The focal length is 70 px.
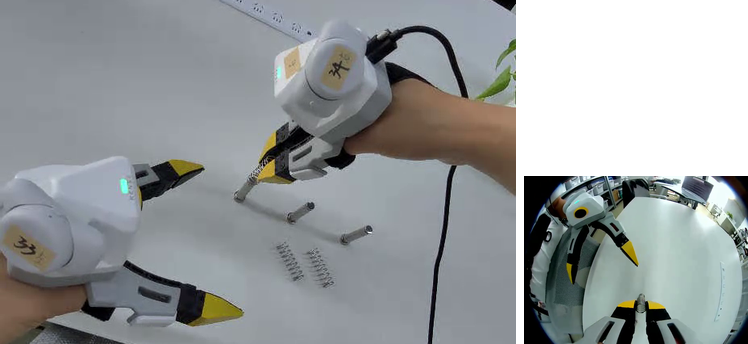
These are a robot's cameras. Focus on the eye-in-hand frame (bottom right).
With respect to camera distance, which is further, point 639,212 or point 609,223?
point 639,212

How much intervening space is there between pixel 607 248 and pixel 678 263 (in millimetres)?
253

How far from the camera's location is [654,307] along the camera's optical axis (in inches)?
3.21

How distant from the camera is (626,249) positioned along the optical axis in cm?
12.8

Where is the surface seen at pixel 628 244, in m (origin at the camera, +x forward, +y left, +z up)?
(0.128, 0.019, 0.038)

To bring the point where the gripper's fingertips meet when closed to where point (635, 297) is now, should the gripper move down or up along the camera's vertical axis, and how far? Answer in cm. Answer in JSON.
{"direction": "down", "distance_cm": 3.0}

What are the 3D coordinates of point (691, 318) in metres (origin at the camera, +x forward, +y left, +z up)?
(0.157, -0.178, -0.181)

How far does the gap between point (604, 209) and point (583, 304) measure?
306 millimetres

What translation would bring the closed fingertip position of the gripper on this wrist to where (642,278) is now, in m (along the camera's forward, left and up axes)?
(0.088, -0.004, 0.026)

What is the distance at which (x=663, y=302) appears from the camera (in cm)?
18.7

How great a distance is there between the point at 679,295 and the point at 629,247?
0.632ft

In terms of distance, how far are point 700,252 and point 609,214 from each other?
33.7 centimetres

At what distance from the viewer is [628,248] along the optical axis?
0.422ft

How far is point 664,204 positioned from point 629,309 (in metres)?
0.54

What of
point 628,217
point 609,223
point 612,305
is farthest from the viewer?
point 628,217

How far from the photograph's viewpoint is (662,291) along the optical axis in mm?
197

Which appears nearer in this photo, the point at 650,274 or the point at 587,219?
the point at 587,219

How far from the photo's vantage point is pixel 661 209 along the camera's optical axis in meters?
0.32

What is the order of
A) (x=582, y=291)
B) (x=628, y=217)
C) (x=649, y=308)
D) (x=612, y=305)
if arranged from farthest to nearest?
(x=628, y=217), (x=582, y=291), (x=612, y=305), (x=649, y=308)

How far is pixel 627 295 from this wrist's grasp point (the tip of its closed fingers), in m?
0.09

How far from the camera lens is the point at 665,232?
0.849 feet

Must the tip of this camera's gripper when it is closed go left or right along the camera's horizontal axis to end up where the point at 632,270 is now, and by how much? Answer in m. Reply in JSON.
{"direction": "left", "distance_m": 0.024}

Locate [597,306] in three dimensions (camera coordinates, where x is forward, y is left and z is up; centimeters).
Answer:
(19.1, 13.9, -13.7)

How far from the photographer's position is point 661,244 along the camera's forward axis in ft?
0.80

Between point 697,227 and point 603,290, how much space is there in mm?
518

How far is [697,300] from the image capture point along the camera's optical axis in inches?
6.87

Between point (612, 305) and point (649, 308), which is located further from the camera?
point (612, 305)
